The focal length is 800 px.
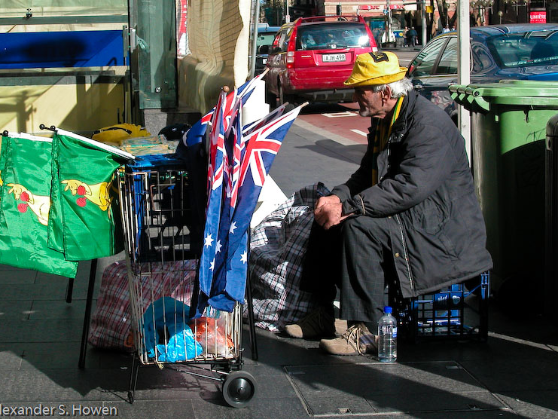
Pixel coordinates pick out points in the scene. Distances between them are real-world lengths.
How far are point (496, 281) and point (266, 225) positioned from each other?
4.95 feet

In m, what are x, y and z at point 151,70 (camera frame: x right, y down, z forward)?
(-1.39, -1.51, 8.73)

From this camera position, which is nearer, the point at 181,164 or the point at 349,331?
the point at 181,164

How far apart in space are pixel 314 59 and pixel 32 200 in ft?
43.1

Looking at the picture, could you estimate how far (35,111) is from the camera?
34.1 ft

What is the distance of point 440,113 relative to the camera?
4.28 m

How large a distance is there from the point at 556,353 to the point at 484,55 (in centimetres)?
641

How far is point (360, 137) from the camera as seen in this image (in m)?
13.3

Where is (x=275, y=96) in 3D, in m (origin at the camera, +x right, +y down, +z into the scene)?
(-0.10, -2.87, 20.30)

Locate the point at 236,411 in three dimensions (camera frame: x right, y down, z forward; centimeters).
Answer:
(-20, 92, 364)

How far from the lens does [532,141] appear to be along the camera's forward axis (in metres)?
4.82

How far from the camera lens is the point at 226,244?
3.40 meters

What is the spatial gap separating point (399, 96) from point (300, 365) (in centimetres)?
151

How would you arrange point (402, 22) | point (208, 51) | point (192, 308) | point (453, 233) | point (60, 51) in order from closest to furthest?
point (192, 308) → point (453, 233) → point (208, 51) → point (60, 51) → point (402, 22)

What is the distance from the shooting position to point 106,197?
3.68 m

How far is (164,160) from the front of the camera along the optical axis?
366 centimetres

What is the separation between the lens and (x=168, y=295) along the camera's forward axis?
402 centimetres

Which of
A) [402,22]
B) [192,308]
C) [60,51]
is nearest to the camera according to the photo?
[192,308]

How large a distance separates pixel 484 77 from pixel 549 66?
2.49 feet

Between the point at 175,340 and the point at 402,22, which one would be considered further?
the point at 402,22

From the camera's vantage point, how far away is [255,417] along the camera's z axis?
358 cm

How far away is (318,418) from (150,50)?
609cm

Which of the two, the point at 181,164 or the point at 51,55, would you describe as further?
the point at 51,55
